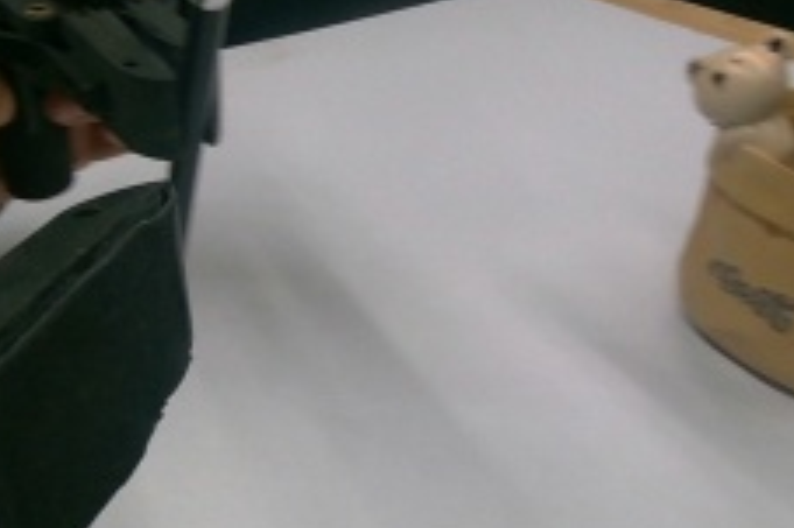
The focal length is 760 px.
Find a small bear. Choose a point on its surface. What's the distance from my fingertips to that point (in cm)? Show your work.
Where the fingertips would meet: pixel (530, 215), depth ≈ 11.2 cm
Small bear: pixel (736, 78), depth ≈ 22.1 cm
Ahead = object depth − fingertip depth = 22.1 − 11.2 = 10.9 cm
Right of the fingertips ≈ 6.9 cm
Down from the fingertips ≈ -3.2 cm
Distance = √(ahead² + right² + down²) = √(10.9² + 6.9² + (-3.2)²) = 13.3 cm
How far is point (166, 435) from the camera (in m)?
0.237
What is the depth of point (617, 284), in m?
0.296
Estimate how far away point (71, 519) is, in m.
0.064
